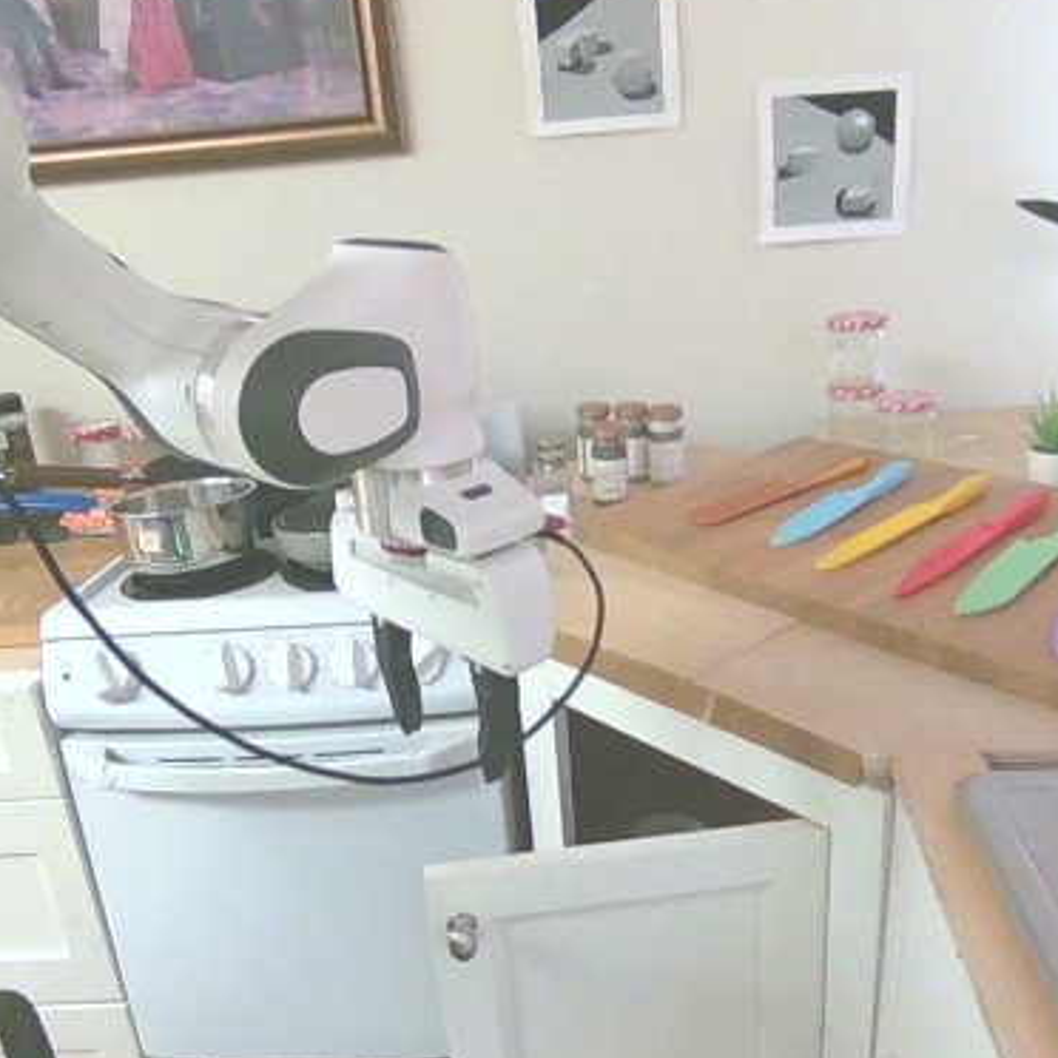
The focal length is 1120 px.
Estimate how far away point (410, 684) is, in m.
0.814
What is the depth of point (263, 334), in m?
0.597
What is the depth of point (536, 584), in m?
0.681
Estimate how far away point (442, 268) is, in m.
0.651
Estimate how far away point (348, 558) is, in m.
0.791
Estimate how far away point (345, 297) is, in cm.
61.9
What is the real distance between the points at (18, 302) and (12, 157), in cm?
12.7
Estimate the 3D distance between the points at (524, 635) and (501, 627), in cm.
1.8
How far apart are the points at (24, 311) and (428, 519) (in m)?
0.243
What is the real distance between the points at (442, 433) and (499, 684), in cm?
17.0
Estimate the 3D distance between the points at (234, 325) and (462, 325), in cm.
13.1
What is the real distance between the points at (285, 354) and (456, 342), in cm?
11.6
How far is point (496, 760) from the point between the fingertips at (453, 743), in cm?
4.8
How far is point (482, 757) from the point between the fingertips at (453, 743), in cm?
5.1
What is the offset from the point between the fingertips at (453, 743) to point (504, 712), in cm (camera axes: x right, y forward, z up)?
3.8, -5.2, 2.8
